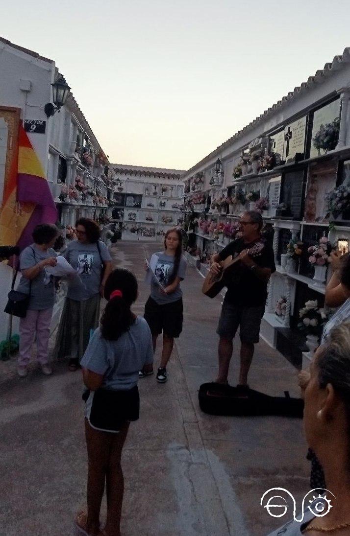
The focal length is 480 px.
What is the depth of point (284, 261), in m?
6.99
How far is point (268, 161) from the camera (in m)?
8.05
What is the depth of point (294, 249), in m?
6.49
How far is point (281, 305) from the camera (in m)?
7.18
